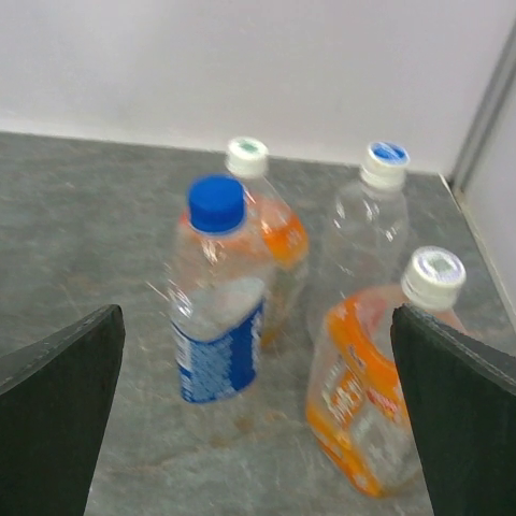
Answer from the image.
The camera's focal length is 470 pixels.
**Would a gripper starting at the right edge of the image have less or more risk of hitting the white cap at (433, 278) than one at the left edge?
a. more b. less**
a

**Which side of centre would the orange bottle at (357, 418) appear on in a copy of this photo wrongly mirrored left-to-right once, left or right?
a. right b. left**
b

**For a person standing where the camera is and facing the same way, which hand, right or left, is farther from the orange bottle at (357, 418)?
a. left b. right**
a

